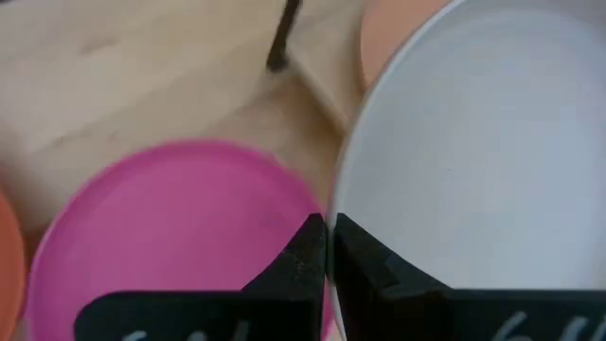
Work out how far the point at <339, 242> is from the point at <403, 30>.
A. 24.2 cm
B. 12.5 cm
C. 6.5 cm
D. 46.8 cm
A. 24.2 cm
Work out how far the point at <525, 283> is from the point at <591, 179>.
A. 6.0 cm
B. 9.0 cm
A. 6.0 cm
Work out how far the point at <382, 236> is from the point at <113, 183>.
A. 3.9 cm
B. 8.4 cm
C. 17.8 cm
C. 17.8 cm
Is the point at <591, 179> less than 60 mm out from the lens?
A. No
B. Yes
A. No
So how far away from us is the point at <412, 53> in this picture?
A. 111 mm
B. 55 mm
A. 111 mm
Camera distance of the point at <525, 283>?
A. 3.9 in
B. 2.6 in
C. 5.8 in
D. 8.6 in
C. 5.8 in
